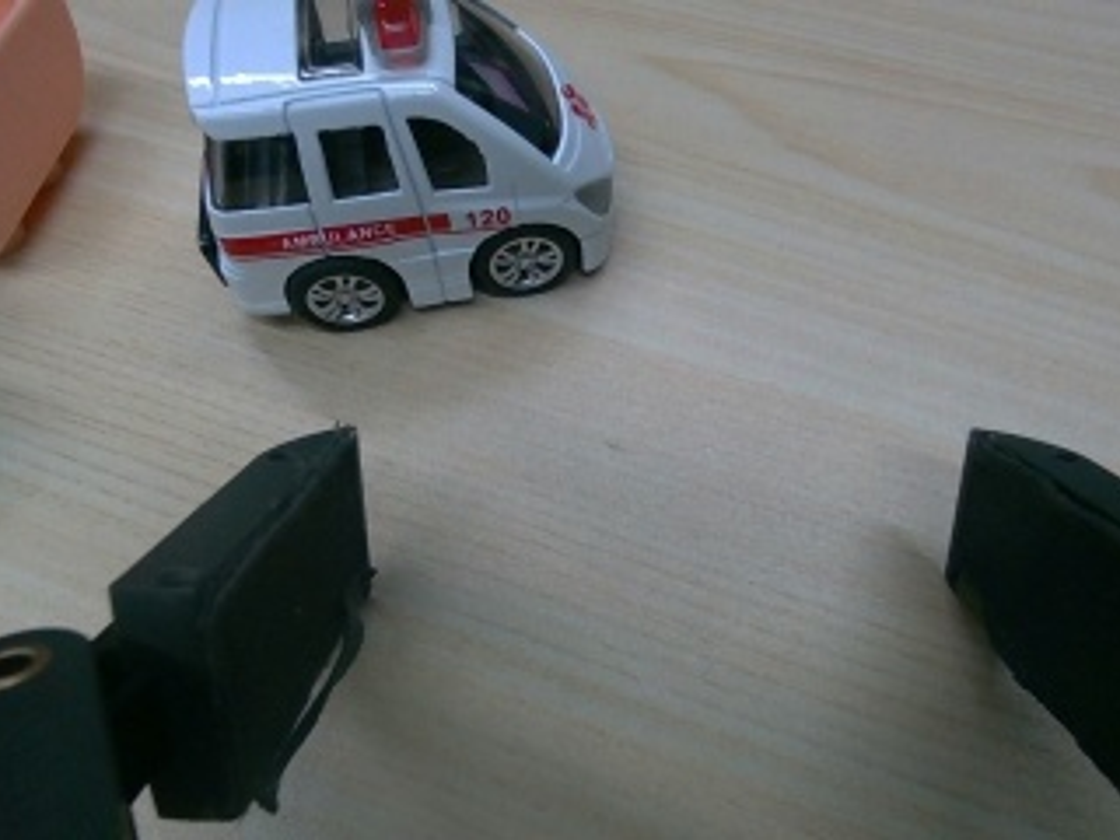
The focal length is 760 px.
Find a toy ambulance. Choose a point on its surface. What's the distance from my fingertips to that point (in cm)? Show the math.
Where the fingertips would meet: at (653, 463), depth: about 11.2 cm
Toy ambulance: at (397, 148), depth: about 10.0 cm
Ahead = object depth - fingertip depth = 10.0 - 11.2 = -1.2 cm
Right of the fingertips: about -3.5 cm
Down from the fingertips: about -4.2 cm
Total distance = sqrt(ahead^2 + right^2 + down^2) = sqrt((-1.2)^2 + (-3.5)^2 + (-4.2)^2) = 5.6 cm
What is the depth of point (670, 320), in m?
0.124
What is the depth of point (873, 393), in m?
0.117
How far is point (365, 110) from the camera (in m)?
0.096
